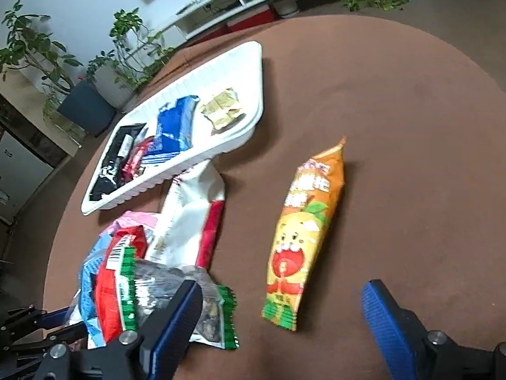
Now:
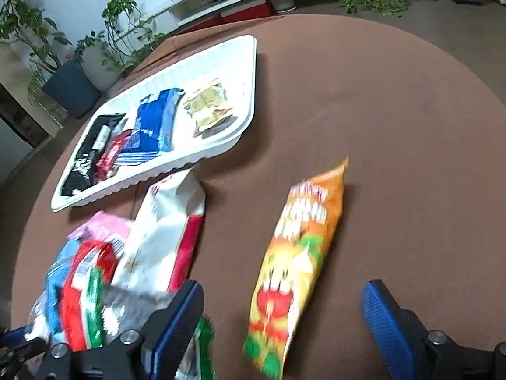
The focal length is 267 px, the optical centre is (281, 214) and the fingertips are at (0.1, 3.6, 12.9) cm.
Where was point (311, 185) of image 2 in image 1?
[314, 162]
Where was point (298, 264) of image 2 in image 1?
[306, 227]
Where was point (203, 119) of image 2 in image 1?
[218, 119]
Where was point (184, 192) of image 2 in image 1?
[205, 180]
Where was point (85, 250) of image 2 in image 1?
[116, 241]
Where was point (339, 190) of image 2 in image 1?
[339, 163]
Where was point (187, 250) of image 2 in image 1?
[211, 232]
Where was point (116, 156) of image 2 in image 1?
[141, 159]
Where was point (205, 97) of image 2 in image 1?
[219, 100]
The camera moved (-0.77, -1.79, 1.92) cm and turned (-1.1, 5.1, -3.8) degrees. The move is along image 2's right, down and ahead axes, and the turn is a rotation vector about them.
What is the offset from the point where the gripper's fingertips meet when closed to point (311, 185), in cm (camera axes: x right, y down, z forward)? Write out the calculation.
In image 1: (314, 162)
Lens distortion: small
Without the rotation = (314, 162) rotated by (1.1, -5.1, 3.8) degrees = (294, 159)
Parallax in y = 159 - 185 = -26 px
Pixels from centre = 159 - 214 = -55 px
Depth = (focal length · move down - pixels from centre · move ahead) / parallax = (267 · (-1.79) - (-55) · 1.92) / (-26) = (-477.93 - (-105.6)) / (-26) = -372.33 / (-26) = 14.3 cm
Right of the camera = (x - centre x) · depth / focal length = (311 - 281) · 14.3 / 267 = 1.6 cm
Down from the camera = (y - centre y) · depth / focal length = (185 - 214) · 14.3 / 267 = -1.6 cm
Offset = (right, down, depth) - fingertips = (1.6, -1.6, 14.3) - (0.1, 3.6, 12.9) = (1.5, -5.2, 1.4) cm
Between the fingers? no
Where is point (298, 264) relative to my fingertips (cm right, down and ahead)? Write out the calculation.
In image 1: (306, 227)
Lens distortion: small
Without the rotation = (306, 227) rotated by (1.1, -5.1, 3.8) degrees = (281, 223)
Parallax in y = 223 - 264 = -41 px
Pixels from centre = 223 - 214 = 9 px
Depth = (focal length · move down - pixels from centre · move ahead) / parallax = (267 · (-1.79) - 9 · 1.92) / (-41) = (-477.93 - 17.28) / (-41) = -495.21 / (-41) = 12.1 cm
Right of the camera = (x - centre x) · depth / focal length = (298 - 281) · 12.1 / 267 = 0.8 cm
Down from the camera = (y - centre y) · depth / focal length = (264 - 214) · 12.1 / 267 = 2.3 cm
Offset = (right, down, depth) - fingertips = (0.8, 2.3, 12.1) - (0.1, 3.6, 12.9) = (0.7, -1.3, -0.8) cm
Between the fingers? maybe
